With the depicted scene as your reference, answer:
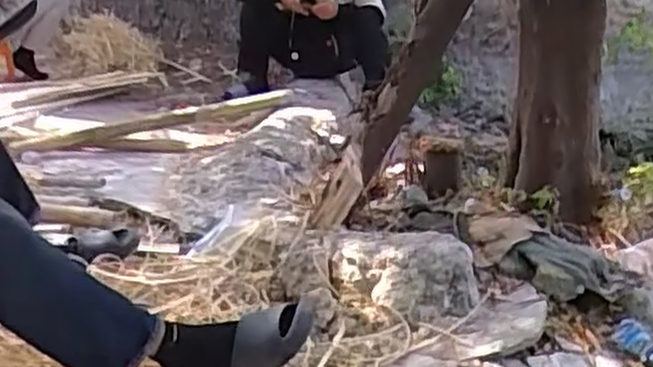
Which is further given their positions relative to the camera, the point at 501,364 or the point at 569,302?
the point at 569,302

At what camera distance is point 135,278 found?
6.483 ft

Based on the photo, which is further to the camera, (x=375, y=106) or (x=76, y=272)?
(x=375, y=106)

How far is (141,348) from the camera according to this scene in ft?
4.619

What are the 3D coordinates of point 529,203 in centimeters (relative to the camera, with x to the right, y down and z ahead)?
(51.4, 5.2, 193.0)

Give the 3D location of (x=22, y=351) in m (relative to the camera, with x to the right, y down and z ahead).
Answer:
(-0.608, 0.336, 1.618)

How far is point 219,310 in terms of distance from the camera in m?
1.802

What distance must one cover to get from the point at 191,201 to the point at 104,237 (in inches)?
13.87

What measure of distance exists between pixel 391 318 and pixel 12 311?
0.748 m

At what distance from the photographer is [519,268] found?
1792 millimetres

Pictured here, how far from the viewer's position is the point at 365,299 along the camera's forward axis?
1.724 meters

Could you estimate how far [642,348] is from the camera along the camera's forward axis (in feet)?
5.465

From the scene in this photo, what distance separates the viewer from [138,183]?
8.821ft

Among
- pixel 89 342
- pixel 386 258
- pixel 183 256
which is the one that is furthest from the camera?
pixel 183 256

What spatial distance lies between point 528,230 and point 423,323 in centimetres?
40.4

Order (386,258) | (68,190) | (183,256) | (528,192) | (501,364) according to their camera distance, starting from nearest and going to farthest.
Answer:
(501,364) → (386,258) → (528,192) → (183,256) → (68,190)

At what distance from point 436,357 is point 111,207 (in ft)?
4.211

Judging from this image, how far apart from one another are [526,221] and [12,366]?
3.870 feet

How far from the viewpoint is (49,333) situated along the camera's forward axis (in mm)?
1344

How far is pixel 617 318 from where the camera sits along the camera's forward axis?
1740 mm

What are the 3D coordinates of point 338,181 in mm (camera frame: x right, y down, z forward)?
(33, -7, 2036)

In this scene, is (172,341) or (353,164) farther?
(353,164)

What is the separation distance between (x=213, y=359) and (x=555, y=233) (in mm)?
881
